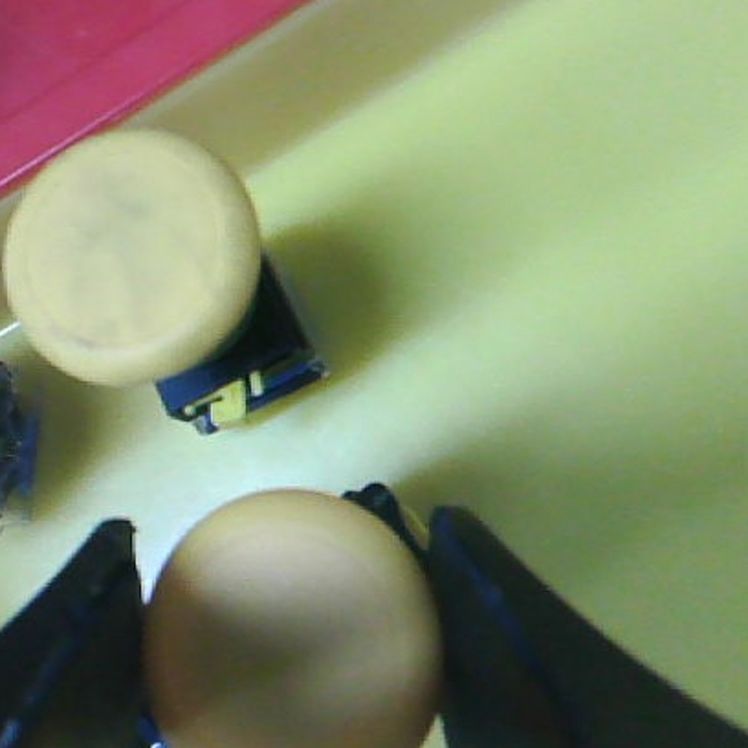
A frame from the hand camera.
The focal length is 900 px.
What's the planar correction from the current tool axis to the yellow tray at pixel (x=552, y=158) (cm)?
right: 5.6, up: 3.8

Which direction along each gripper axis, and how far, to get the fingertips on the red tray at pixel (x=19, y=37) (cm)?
left: 7.0, up: 6.1, forward: 14.3

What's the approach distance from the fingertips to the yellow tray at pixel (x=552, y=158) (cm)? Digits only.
10.2

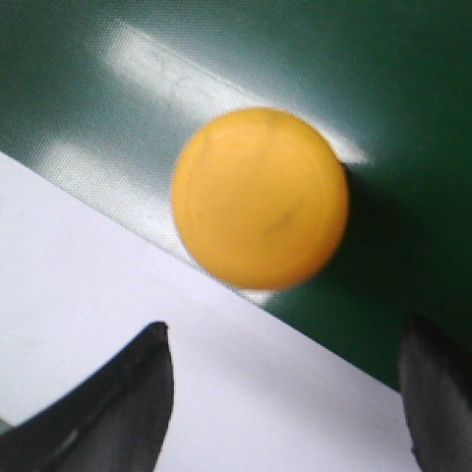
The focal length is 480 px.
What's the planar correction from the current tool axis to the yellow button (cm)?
left: 0.7, up: 4.2

